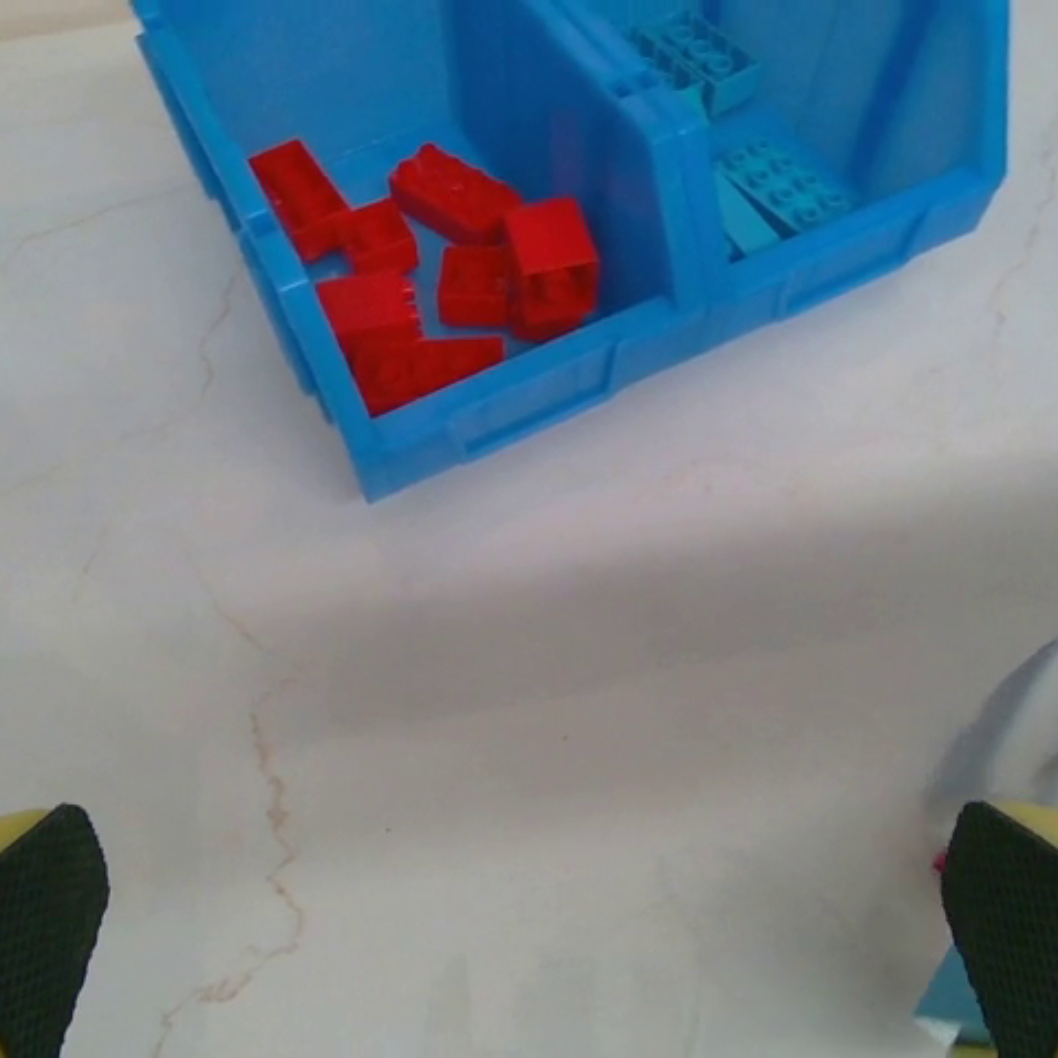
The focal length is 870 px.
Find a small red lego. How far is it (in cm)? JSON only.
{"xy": [457, 199], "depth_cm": 41.9}
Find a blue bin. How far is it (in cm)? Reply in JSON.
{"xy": [880, 98], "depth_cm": 39.7}
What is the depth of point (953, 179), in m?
0.365
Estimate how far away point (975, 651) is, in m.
0.327
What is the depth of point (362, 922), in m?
0.294
